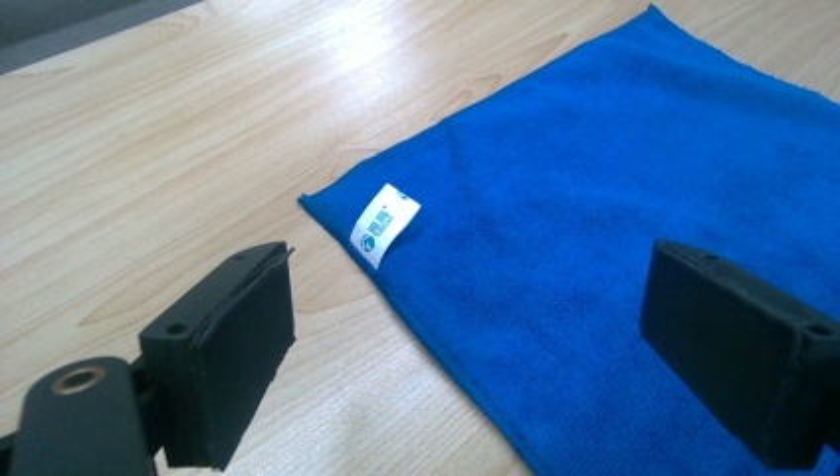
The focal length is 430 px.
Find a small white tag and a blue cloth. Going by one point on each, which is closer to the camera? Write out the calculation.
Small white tag: pixel (387, 217), depth ≈ 19.3 cm
Blue cloth: pixel (646, 143), depth ≈ 24.6 cm
Compare the depths: 19.3 < 24.6
Closer to the camera: small white tag
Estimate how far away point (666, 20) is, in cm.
31.3
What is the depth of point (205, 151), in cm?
23.0
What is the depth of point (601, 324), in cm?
18.7
